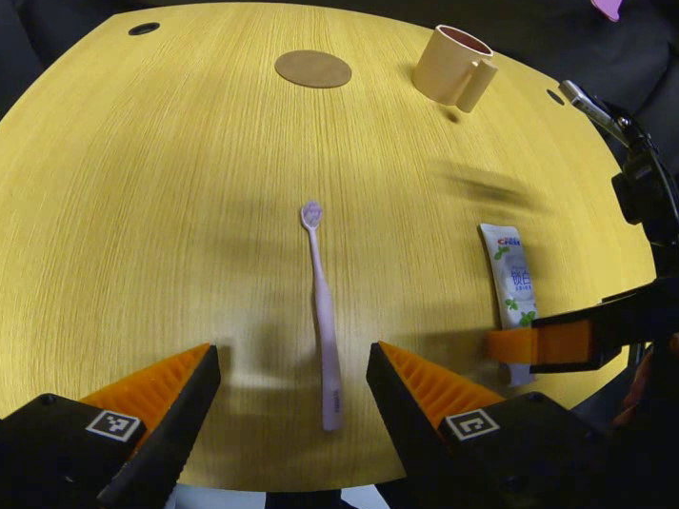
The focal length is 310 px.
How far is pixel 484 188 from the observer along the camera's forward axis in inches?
9.62

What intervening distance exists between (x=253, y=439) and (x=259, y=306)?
0.10 m

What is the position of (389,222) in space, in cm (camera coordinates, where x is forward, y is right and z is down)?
(20.7, 3.5, -2.5)

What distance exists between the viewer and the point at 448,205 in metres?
0.23

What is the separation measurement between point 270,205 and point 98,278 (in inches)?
5.02

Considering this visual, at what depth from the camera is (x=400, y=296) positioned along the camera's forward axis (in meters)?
0.19

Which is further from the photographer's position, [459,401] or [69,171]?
[69,171]

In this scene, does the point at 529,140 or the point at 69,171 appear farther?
the point at 529,140

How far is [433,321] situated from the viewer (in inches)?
7.53

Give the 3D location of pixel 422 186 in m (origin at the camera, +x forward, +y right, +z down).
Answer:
(0.225, 0.066, -0.058)

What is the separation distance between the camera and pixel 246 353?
0.516 ft

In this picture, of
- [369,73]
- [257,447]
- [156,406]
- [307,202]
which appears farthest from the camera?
[369,73]

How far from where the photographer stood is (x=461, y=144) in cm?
26.0

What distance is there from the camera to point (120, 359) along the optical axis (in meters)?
0.14

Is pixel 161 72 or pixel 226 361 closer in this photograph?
pixel 226 361

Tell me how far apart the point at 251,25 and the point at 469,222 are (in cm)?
38.3

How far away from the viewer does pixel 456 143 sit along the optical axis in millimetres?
258

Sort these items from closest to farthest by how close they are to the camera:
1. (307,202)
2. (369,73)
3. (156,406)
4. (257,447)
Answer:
(156,406) → (257,447) → (307,202) → (369,73)

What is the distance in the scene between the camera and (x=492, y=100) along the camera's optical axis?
31.9cm

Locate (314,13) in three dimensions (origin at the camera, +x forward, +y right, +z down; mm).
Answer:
(322, -22, -420)

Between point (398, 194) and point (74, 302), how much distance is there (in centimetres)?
24.1

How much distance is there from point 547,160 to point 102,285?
0.47m

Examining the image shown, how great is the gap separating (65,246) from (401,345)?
236 mm
